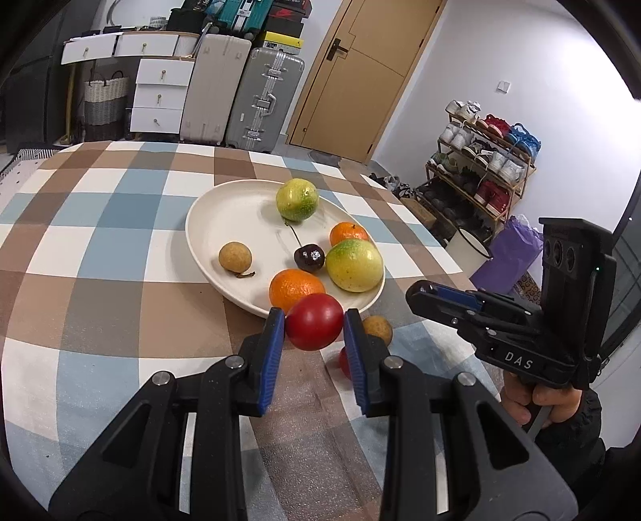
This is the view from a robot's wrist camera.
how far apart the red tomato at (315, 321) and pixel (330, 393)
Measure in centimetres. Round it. Approximately 9 centimetres
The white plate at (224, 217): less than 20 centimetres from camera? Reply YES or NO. NO
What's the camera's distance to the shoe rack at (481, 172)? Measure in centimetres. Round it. Approximately 142 centimetres
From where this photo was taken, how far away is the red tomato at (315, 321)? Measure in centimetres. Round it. Approximately 12 centimetres
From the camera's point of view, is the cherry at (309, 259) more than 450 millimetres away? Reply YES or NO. NO
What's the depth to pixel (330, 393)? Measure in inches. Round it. Approximately 7 inches
